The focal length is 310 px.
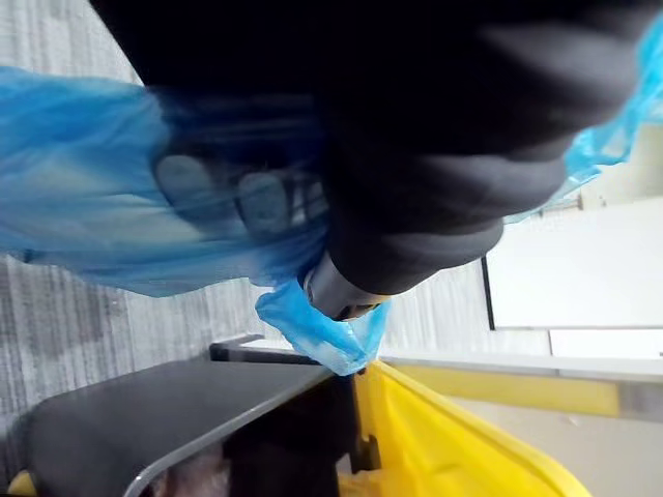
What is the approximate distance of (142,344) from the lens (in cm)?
64.3

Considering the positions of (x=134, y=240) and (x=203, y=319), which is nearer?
(x=134, y=240)

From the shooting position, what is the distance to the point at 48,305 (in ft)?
1.766

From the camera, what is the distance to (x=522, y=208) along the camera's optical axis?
68 millimetres

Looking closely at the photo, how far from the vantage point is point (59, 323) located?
1.793ft

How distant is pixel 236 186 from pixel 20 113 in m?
0.072

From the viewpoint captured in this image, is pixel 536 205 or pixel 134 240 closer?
pixel 536 205

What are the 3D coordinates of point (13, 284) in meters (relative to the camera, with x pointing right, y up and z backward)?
(-0.536, -0.042, -0.506)

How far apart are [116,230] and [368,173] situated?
0.336 ft

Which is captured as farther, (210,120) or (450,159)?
(210,120)

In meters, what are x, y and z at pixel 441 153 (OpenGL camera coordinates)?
(0.020, 0.020, -0.060)

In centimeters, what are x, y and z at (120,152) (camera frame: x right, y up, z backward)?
(-7.4, 3.6, -10.5)

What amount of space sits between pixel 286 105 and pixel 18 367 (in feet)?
2.254

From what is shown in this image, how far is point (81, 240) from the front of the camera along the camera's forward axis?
0.391 feet

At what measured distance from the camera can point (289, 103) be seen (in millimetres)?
92

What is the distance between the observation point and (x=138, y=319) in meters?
0.641

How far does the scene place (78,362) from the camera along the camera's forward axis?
56.0 centimetres

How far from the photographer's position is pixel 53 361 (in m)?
0.534

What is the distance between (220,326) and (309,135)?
0.750 metres

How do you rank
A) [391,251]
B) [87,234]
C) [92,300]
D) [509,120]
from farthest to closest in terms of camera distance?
[92,300] → [87,234] → [391,251] → [509,120]

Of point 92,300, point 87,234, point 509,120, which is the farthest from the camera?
point 92,300

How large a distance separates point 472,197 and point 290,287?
0.270 feet
